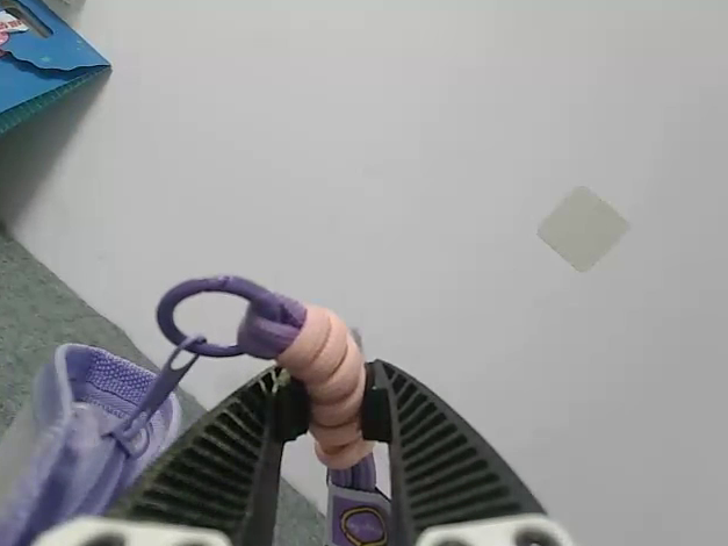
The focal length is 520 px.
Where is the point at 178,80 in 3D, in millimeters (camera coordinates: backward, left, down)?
(-544, 191, -197)

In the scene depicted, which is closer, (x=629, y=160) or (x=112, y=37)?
(x=629, y=160)

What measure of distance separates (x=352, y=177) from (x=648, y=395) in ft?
1.07

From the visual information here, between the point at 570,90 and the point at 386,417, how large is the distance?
439 mm

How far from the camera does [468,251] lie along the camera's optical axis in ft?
1.57

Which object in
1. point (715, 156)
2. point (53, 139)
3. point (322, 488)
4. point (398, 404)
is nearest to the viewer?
point (398, 404)

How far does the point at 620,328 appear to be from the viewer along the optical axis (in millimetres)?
450

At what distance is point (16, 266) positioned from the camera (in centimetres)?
54.3

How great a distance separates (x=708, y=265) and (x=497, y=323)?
0.18 meters

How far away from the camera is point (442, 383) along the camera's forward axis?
1.581 ft

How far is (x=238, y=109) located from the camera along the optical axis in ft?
1.73

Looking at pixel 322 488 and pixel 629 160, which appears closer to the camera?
pixel 629 160

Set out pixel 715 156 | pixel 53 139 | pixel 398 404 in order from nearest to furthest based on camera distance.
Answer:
pixel 398 404 < pixel 715 156 < pixel 53 139

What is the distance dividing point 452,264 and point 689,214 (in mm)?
203

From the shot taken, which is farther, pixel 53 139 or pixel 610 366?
pixel 53 139

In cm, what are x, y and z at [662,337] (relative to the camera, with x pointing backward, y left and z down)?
(-44.3, -25.5, 5.5)

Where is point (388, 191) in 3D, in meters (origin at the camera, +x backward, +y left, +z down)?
(-0.494, -0.023, -0.077)

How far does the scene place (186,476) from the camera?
8.2cm

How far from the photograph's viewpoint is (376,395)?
10.9 centimetres

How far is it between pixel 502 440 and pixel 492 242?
0.589 ft

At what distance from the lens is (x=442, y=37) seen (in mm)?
484

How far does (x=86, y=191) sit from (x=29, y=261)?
0.10 m

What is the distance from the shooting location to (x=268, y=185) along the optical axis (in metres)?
0.52
